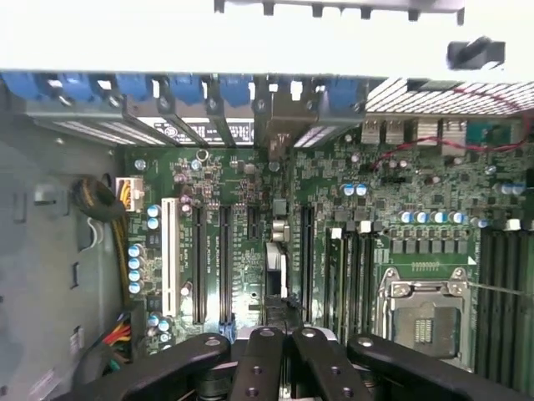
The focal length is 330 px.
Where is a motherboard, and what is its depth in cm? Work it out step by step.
Location: (362, 227)
Edges: (130, 245), (528, 245)
Apparent size = 528 - 130 = 398 px
Real size ≈ 30.8 cm
Distance = focal length · real size / apparent size = 330 · 30.8 / 398 = 25.5 cm
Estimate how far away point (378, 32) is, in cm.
9.9
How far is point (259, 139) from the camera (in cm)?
21.2
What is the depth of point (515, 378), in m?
0.26
